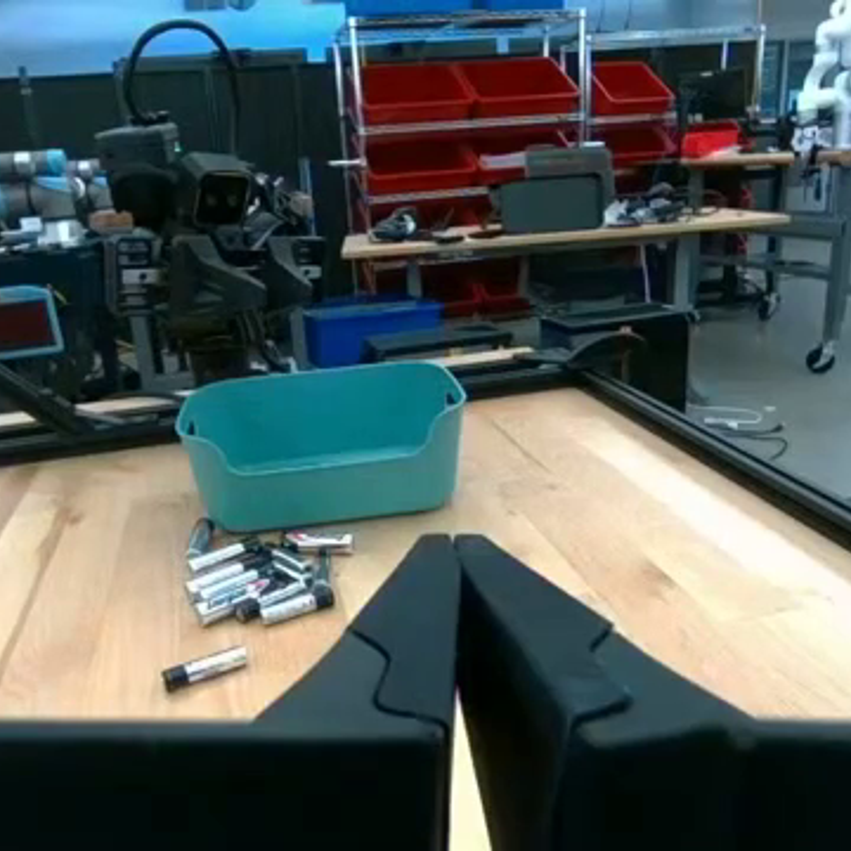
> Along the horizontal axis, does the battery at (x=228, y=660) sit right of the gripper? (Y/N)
N.
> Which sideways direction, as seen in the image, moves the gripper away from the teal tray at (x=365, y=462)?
Right.
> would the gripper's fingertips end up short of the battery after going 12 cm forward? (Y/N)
Y.
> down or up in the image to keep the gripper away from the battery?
Up.
